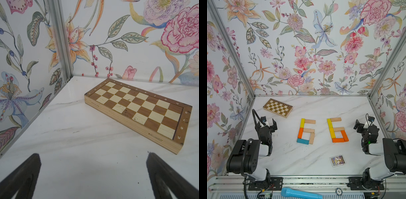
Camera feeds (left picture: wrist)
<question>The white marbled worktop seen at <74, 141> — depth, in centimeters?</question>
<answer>around 24.0 cm</answer>
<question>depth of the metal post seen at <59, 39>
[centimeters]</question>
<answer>around 44.3 cm</answer>
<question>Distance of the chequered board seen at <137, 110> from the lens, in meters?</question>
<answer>around 0.259 m</answer>
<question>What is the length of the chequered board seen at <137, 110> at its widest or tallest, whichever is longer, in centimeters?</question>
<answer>around 23.6 cm</answer>
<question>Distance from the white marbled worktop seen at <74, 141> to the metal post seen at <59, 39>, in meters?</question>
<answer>around 0.376 m</answer>
